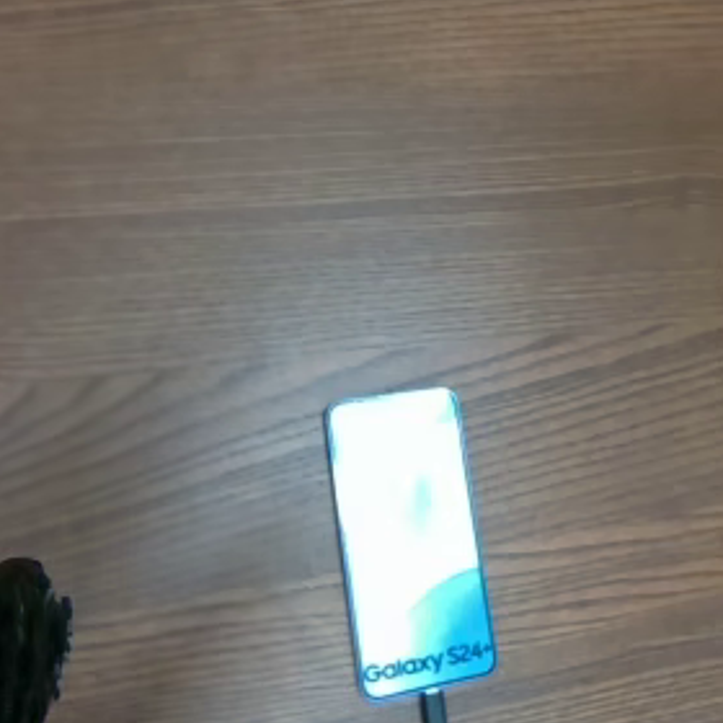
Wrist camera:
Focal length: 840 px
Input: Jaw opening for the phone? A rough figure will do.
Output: Best guess: 8cm.
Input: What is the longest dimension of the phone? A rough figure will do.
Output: Estimated 16cm.
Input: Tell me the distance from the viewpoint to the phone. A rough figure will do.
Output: It's about 46cm away.
